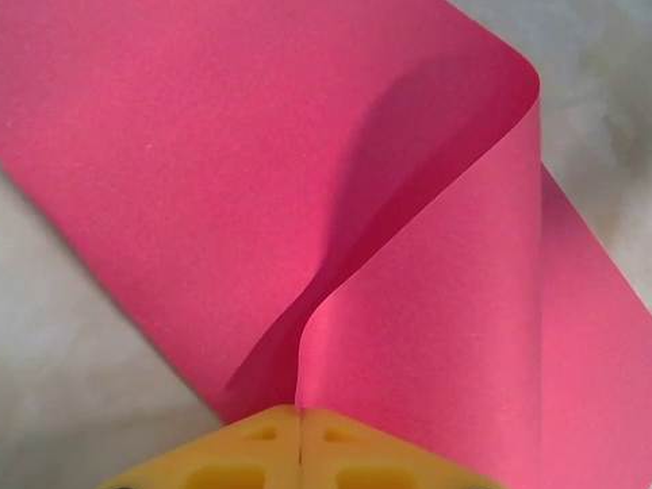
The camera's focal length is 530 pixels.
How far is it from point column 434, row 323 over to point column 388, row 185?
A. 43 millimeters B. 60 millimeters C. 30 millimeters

C. 30 millimeters

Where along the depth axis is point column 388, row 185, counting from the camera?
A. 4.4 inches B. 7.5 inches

A. 4.4 inches

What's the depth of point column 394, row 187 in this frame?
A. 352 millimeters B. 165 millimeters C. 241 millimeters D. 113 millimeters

D. 113 millimeters

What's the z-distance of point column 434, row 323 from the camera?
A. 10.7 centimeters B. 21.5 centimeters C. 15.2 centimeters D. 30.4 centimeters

A. 10.7 centimeters

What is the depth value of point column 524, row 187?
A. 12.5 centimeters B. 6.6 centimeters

A. 12.5 centimeters

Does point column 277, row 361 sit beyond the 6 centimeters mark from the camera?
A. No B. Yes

B. Yes

